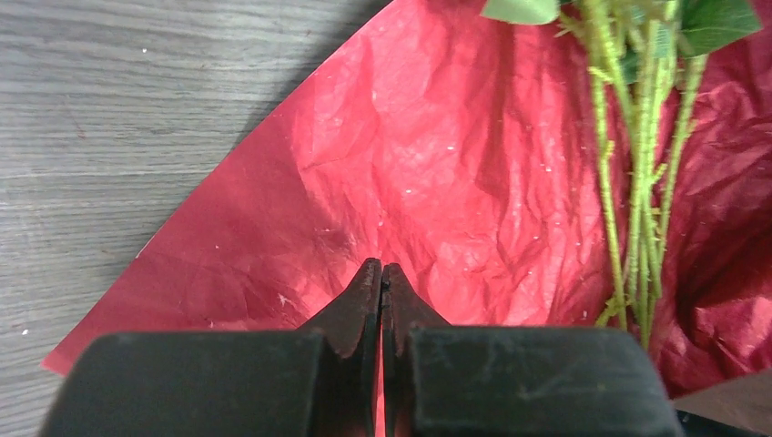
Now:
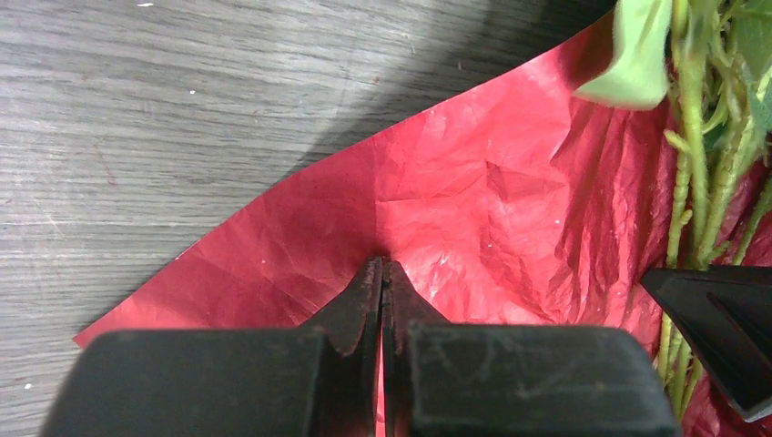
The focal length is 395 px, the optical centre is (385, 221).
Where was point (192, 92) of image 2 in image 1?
[144, 51]
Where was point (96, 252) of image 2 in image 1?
[74, 201]
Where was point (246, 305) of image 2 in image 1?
[216, 246]
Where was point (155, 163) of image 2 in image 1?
[118, 116]
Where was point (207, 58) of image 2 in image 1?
[154, 20]
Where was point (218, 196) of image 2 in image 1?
[178, 144]
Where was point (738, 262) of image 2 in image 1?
[670, 188]
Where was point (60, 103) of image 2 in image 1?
[27, 65]
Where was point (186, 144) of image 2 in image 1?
[144, 98]
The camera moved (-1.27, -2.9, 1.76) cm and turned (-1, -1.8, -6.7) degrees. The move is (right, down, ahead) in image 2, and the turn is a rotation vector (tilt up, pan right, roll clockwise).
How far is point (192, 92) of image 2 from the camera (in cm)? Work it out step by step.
In image 1: (144, 51)
Lens distortion: small
Corrected for the turn = (144, 51) rotated by (1, 1.8, 6.7) degrees = (180, 20)
Parallax in y = 20 - 92 = -72 px
Pixels from centre = 20 - 221 = -201 px
Depth = (focal length * move down - pixels from centre * move ahead) / parallax = (395 * (-2.9) - (-201) * 1.76) / (-72) = (-1145.5 - (-353.76)) / (-72) = -791.74 / (-72) = 11.0 cm
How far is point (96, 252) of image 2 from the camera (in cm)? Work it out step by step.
In image 1: (74, 201)
Lens distortion: small
Corrected for the turn = (74, 201) rotated by (1, 1.8, 6.7) degrees = (98, 160)
Parallax in y = 160 - 252 = -92 px
Pixels from centre = 160 - 221 = -61 px
Depth = (focal length * move down - pixels from centre * move ahead) / parallax = (395 * (-2.9) - (-61) * 1.76) / (-92) = (-1145.5 - (-107.36)) / (-92) = -1038.14 / (-92) = 11.3 cm
